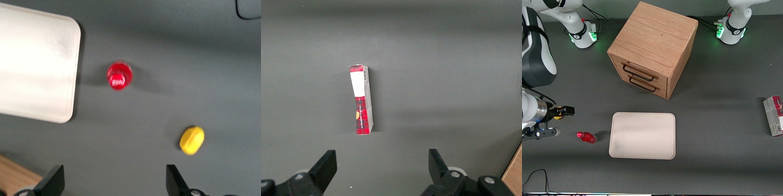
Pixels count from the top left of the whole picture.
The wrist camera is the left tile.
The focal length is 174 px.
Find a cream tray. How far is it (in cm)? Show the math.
Pixel: (23, 62)
Edges: (19, 116), (30, 9)
Span in pixels = √((30 - 19)² + (116 - 9)²) = 108 px
Real span ≈ 27.1 cm
Depth = focal length × real span / span in pixels = 174 × 27.1 / 108 = 43.7 cm
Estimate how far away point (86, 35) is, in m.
0.417
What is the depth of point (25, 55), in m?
0.428
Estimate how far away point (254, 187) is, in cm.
56.8
